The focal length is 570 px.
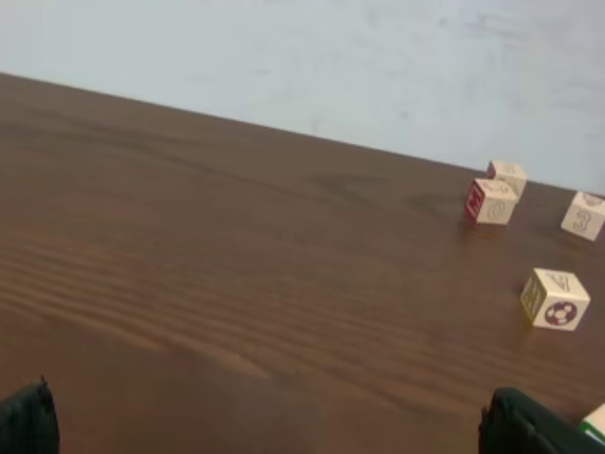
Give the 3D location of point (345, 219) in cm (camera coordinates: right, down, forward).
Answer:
(3.6, -0.7, 48.8)

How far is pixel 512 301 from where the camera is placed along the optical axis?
0.426 meters

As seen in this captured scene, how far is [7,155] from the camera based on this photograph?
19.18 inches

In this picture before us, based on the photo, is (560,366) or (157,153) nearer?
(560,366)

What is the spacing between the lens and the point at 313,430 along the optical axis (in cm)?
30.1

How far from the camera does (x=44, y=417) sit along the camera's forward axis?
0.293 ft

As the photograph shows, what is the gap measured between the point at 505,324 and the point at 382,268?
0.308 feet

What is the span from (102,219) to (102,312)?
0.107 metres

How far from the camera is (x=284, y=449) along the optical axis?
289 millimetres

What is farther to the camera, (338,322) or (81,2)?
(81,2)

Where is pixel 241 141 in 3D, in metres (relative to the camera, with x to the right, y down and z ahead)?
(-0.063, -0.088, 0.585)

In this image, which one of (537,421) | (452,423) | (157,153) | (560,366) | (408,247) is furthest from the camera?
(157,153)

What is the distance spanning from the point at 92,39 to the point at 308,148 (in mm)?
262

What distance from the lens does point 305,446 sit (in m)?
0.292

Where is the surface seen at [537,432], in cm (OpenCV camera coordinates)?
(3.2, 2.8, 8.0)

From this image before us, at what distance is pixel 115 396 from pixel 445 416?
18.1 centimetres

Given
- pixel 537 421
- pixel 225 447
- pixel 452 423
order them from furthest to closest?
1. pixel 452 423
2. pixel 225 447
3. pixel 537 421

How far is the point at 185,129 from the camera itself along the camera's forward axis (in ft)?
1.931

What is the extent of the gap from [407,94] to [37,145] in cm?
36.0

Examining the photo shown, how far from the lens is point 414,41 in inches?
21.66

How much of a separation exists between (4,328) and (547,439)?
1.055ft

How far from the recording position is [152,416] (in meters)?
0.291

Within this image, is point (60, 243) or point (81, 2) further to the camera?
point (81, 2)
